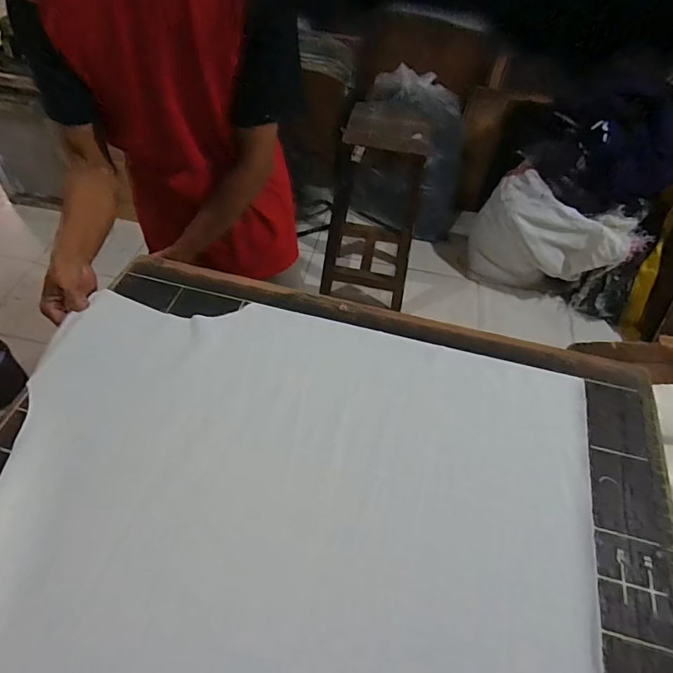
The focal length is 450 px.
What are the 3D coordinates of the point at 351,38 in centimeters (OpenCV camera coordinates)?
(7.1, -140.2, 212.2)

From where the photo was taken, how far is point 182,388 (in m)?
0.596

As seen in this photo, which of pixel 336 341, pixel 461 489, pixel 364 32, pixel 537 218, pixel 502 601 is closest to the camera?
pixel 502 601

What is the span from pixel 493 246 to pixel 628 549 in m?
1.694

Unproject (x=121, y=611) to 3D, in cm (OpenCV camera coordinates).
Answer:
(-21.6, 27.7, 45.3)

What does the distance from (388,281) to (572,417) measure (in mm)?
1326

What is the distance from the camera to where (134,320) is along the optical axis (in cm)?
64.5

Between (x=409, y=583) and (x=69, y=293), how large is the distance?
615 millimetres

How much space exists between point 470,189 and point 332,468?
2.312 m

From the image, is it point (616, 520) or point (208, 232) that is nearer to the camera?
point (616, 520)

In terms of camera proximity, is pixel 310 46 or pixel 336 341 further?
pixel 310 46

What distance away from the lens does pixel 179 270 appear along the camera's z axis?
713mm

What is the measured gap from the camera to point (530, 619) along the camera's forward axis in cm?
45.1

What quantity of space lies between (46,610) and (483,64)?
7.760ft

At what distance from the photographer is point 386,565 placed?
490 mm

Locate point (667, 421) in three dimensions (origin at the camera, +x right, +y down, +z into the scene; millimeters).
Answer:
(569, 145, 773)

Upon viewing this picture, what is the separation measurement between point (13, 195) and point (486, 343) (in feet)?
8.741

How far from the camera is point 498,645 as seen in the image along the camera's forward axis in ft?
1.456

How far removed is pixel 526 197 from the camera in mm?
1872

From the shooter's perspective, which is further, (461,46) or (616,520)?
(461,46)

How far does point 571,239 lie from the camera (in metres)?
1.764

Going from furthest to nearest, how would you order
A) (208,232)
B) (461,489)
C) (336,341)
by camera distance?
(208,232) → (336,341) → (461,489)

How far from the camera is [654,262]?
5.980 ft
